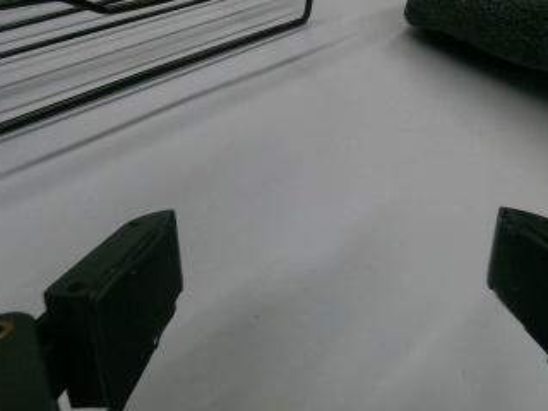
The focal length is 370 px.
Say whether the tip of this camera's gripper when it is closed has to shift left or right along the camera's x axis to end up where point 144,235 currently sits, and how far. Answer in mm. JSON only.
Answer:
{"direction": "left", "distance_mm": 44}

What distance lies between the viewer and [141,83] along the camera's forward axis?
0.20m

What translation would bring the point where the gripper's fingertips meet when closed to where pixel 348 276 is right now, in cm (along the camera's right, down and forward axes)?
(1.2, 2.0, 2.8)

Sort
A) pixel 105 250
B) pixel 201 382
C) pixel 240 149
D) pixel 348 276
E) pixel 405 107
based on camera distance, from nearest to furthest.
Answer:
pixel 105 250 < pixel 201 382 < pixel 348 276 < pixel 240 149 < pixel 405 107

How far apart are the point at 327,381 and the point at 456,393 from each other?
4.3cm

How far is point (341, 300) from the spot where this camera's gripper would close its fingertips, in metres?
0.04

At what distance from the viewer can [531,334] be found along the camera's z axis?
77 millimetres

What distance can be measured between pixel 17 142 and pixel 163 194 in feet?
0.24

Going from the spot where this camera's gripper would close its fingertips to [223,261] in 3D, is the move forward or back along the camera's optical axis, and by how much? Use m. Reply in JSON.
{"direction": "forward", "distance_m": 0.030}

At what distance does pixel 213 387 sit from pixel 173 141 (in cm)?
10.8

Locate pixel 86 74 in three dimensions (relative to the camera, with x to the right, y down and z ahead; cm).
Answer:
(-9.8, -6.9, 20.0)

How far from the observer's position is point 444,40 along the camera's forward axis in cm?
23.5

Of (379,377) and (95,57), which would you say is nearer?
(379,377)

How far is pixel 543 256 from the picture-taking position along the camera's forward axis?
0.07m

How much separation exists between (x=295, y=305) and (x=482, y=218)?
0.09m

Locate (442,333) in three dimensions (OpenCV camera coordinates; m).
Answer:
(0.060, 0.046, 0.129)

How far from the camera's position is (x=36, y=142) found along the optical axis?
0.17 m

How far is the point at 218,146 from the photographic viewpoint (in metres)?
0.17

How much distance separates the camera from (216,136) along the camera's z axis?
0.18m

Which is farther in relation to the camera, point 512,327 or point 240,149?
point 240,149

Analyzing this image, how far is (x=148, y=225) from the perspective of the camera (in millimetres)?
86

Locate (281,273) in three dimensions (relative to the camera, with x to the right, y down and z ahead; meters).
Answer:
(0.003, 0.026, 0.141)

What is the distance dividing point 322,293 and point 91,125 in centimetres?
13.2

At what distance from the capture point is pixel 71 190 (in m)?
0.16

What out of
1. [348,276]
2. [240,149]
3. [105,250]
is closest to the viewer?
[105,250]
